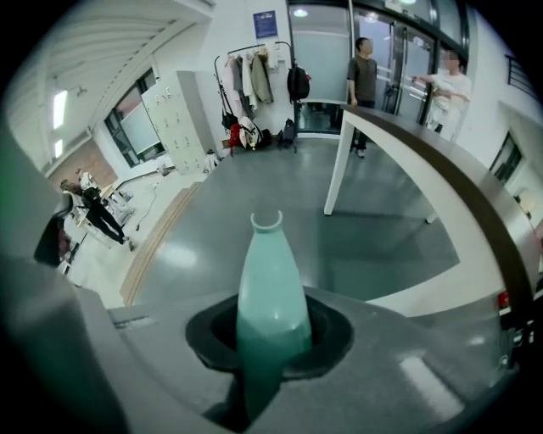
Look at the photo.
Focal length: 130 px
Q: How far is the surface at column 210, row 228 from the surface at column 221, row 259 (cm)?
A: 32.8
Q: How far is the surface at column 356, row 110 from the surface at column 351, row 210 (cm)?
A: 82.2
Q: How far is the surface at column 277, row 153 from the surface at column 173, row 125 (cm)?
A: 184.8
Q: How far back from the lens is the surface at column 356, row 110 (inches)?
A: 12.3
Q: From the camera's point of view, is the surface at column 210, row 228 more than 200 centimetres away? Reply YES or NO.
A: NO
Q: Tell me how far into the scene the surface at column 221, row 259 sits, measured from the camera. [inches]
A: 33.2
